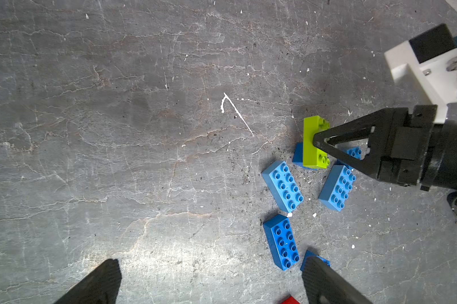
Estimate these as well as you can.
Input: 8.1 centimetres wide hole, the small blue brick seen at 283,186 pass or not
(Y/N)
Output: Y
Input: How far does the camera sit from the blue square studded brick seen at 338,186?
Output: Roughly 30.1 centimetres
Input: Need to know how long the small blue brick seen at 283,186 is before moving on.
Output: Roughly 6.8 centimetres
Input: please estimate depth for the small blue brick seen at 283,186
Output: Roughly 26.3 centimetres
